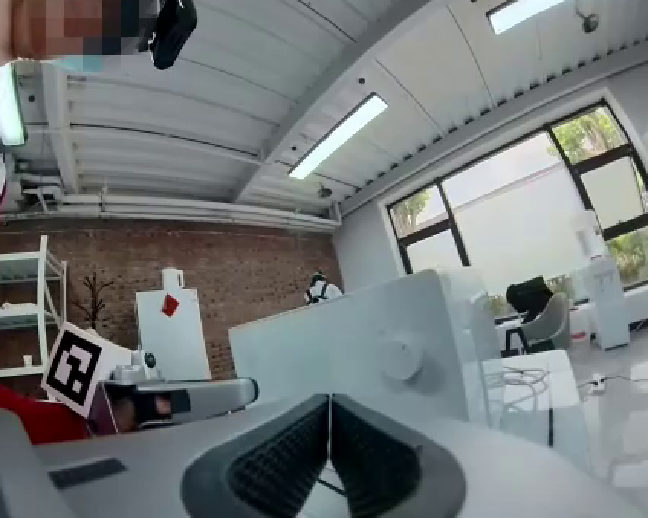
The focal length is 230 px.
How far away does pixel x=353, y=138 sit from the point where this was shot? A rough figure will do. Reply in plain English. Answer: Pixel x=353, y=138 is at a depth of 249 cm.
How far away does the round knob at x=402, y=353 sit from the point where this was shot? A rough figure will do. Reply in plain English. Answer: The round knob at x=402, y=353 is at a depth of 18 cm.
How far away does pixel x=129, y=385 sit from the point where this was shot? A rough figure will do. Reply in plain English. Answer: Pixel x=129, y=385 is at a depth of 14 cm.
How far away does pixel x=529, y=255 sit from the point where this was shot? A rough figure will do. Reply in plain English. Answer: Pixel x=529, y=255 is at a depth of 222 cm.
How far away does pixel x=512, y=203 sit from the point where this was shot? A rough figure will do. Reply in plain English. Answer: Pixel x=512, y=203 is at a depth of 237 cm.
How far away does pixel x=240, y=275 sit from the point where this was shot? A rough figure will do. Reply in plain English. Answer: Pixel x=240, y=275 is at a depth of 286 cm.
